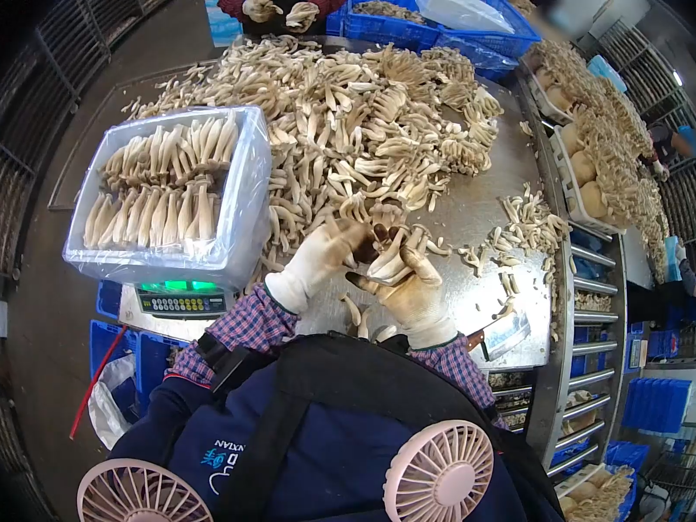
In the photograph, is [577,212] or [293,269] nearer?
[293,269]

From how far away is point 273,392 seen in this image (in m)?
0.191

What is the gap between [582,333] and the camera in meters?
1.297

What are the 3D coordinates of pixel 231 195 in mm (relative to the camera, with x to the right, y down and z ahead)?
(-175, -99, 368)

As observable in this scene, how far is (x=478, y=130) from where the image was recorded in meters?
0.747

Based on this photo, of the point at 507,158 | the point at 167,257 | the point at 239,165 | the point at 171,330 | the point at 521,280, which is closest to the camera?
the point at 167,257

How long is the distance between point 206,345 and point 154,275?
33.5 cm

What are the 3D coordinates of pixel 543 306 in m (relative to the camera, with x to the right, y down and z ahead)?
(0.635, 0.141, 0.696)

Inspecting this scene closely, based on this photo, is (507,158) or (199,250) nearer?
(199,250)

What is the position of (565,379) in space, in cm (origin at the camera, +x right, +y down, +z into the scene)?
(71.0, 38.2, 59.7)

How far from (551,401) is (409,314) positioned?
0.753m

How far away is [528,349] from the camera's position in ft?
2.155

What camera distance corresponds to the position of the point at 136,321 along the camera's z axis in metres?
0.519

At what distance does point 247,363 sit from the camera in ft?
0.899

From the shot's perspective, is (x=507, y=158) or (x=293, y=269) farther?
(x=507, y=158)

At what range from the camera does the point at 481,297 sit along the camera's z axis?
0.655 metres

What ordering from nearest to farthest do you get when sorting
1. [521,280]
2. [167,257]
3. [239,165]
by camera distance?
[167,257] → [239,165] → [521,280]

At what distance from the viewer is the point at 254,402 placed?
0.605 ft

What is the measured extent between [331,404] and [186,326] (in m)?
0.522

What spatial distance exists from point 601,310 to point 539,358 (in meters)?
0.637

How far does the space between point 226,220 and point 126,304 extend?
1.597 feet

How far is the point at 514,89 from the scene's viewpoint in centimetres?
96.0

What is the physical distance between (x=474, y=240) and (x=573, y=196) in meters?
0.552
